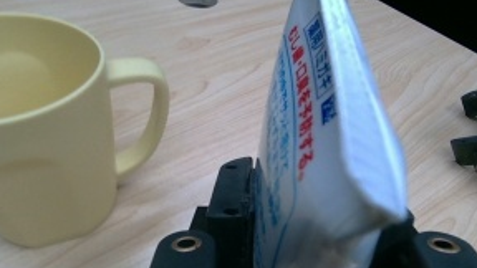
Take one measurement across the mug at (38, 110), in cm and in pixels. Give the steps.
Actual span ≈ 12.3 cm
Edge pixels: (38, 15), (38, 245)
Span in pixels = 245 - 15 = 230 px
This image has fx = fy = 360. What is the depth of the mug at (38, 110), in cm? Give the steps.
Depth = focal length × actual span / span in pixels = 360 × 12.3 / 230 = 19.3 cm
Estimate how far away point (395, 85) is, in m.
0.381
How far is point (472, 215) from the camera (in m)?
0.273
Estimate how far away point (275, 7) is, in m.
0.463
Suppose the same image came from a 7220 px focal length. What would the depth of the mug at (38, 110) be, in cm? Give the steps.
Depth = focal length × actual span / span in pixels = 7220 × 12.3 / 230 = 386.1 cm
